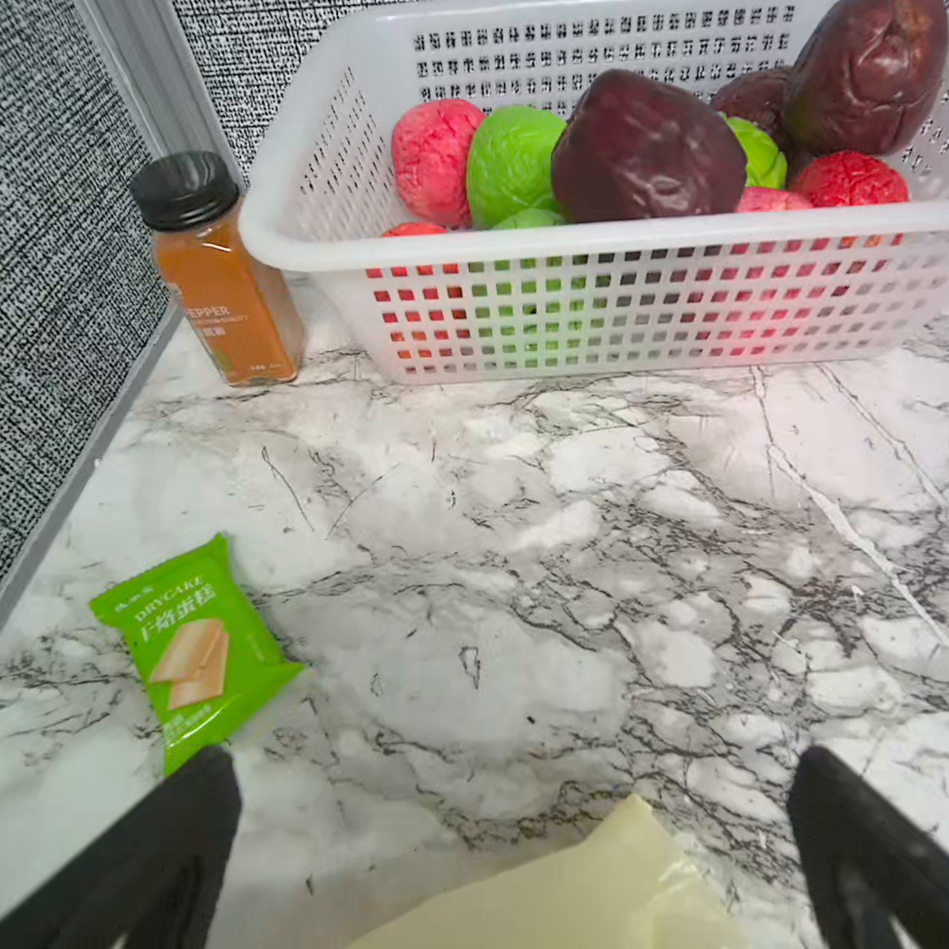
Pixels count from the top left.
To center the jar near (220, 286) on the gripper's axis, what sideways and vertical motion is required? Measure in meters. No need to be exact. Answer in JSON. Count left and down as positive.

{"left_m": 0.13, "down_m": -0.03}

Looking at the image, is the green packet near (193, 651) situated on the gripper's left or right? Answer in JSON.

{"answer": "left"}

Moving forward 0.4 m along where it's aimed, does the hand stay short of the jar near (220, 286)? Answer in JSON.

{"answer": false}

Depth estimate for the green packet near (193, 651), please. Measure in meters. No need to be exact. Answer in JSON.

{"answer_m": 0.22}

